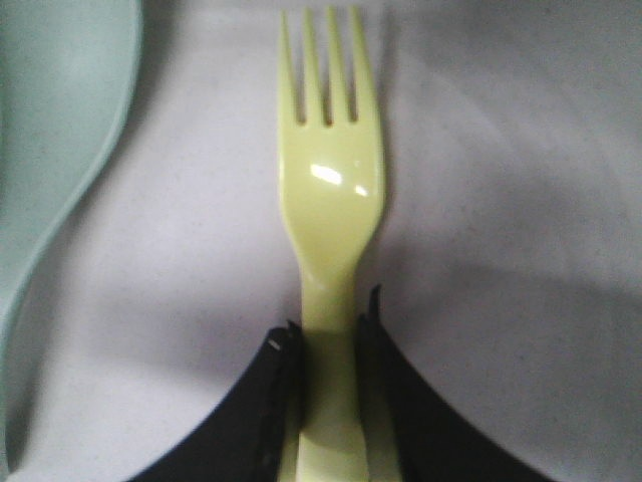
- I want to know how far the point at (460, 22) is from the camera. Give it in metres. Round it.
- 0.11 metres
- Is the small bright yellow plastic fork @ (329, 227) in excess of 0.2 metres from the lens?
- nope
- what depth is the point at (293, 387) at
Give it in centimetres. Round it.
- 9 centimetres
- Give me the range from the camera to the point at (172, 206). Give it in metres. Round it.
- 0.13 metres
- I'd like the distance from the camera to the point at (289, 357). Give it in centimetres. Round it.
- 10 centimetres
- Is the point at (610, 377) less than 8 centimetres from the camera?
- nope
